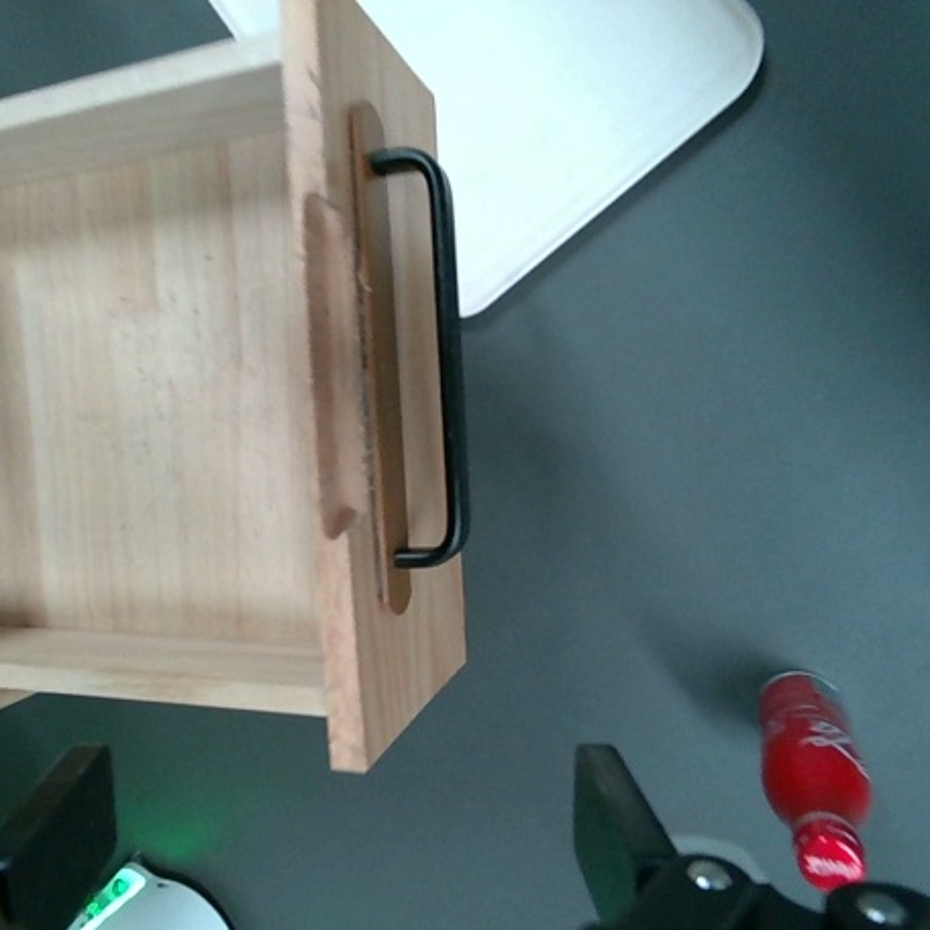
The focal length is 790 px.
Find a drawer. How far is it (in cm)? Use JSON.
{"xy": [137, 398], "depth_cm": 43.8}
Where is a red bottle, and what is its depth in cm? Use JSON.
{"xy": [812, 769], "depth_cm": 39.4}
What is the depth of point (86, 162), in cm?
42.0
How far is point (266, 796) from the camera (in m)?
0.697
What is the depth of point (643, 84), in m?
0.507
